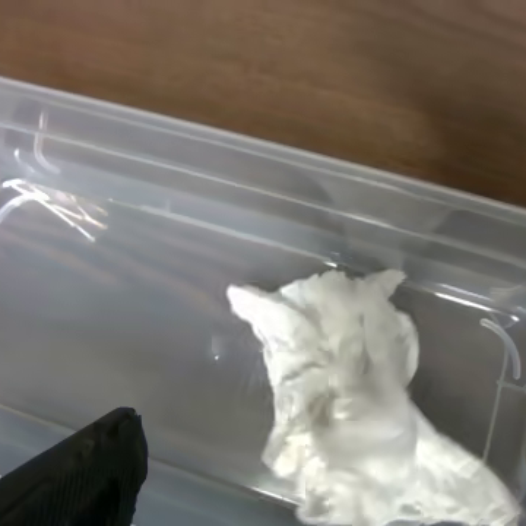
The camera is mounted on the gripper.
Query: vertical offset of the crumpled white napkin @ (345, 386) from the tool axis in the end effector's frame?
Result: down: 2.2 in
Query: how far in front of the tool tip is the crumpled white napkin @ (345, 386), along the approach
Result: ~3.1 in
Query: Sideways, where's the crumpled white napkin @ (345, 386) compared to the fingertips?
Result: right: 0.2 in
